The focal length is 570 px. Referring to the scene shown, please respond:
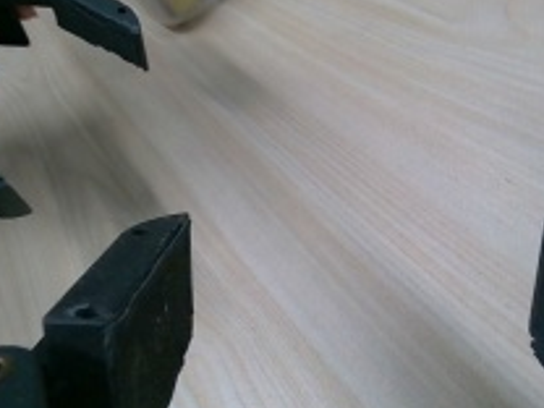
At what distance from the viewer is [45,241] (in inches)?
10.65

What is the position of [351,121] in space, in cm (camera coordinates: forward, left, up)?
(21.8, -3.1, 3.2)

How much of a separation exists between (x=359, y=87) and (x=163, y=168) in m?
0.095

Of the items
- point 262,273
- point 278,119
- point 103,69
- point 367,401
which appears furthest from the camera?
point 103,69

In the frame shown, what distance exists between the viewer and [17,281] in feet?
0.861

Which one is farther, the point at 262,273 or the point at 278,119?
the point at 278,119

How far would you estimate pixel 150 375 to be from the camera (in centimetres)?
7.8

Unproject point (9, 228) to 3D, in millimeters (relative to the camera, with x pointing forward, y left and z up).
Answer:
(294, 132, -13)

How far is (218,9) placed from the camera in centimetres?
32.2

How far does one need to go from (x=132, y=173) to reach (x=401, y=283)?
0.149 metres

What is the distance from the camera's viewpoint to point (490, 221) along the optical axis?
0.164m

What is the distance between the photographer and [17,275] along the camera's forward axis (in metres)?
0.265

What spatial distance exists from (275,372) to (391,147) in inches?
3.42

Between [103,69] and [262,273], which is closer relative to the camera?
[262,273]

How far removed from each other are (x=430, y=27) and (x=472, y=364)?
142 mm

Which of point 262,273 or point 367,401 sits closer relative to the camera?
point 367,401

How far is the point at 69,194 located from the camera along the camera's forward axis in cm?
28.5

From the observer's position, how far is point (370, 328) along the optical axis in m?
0.163

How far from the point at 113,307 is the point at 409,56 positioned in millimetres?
185

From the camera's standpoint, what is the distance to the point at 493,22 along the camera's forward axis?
21.2 cm

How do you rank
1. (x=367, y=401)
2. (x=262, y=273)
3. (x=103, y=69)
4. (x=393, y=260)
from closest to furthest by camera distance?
(x=367, y=401)
(x=393, y=260)
(x=262, y=273)
(x=103, y=69)

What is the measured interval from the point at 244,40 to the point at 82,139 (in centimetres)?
10.2

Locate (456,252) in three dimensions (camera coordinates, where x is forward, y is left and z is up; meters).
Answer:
(0.163, -0.054, -0.014)
